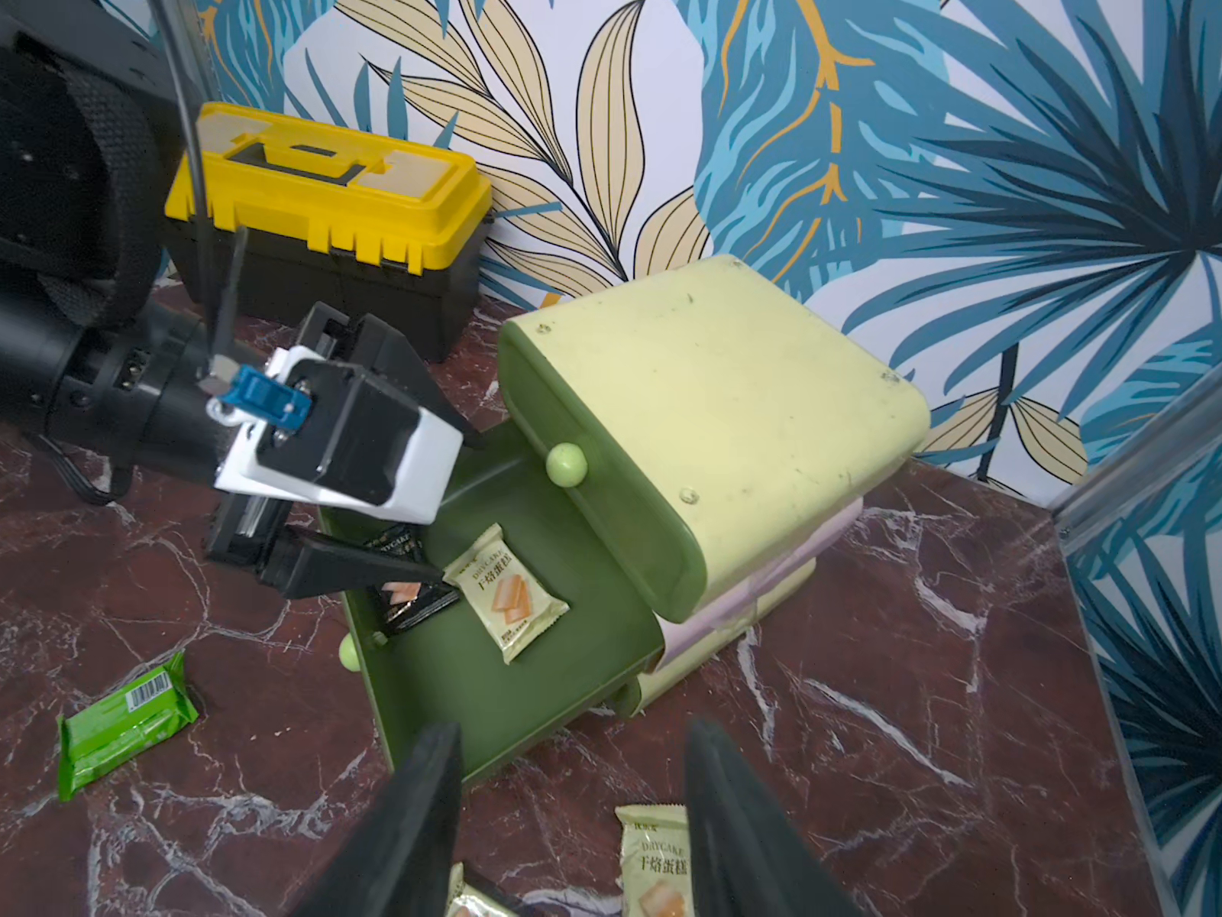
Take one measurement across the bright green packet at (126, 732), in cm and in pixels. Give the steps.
Actual span ≈ 4.4 cm
Opposite edges: (105, 698), (139, 753)
Span in pixels = sqrt((139 - 105)^2 + (753 - 698)^2) = 65 px
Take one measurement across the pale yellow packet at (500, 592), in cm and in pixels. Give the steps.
Actual span ≈ 7.8 cm
Opposite edges: (466, 552), (537, 635)
Span in pixels = sqrt((537 - 466)^2 + (635 - 552)^2) = 109 px
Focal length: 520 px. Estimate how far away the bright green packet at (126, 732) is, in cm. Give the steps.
Depth = focal length * actual span / span in pixels = 520 * 4.4 / 65 = 35.2 cm
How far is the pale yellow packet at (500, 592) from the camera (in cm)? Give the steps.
Depth = focal length * actual span / span in pixels = 520 * 7.8 / 109 = 37.2 cm
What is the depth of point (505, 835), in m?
0.341
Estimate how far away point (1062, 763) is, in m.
0.412
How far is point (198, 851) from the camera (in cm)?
31.7
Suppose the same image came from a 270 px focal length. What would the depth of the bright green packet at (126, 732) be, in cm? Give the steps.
Depth = focal length * actual span / span in pixels = 270 * 4.4 / 65 = 18.3 cm
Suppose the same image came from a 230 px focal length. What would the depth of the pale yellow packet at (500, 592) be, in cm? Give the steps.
Depth = focal length * actual span / span in pixels = 230 * 7.8 / 109 = 16.5 cm
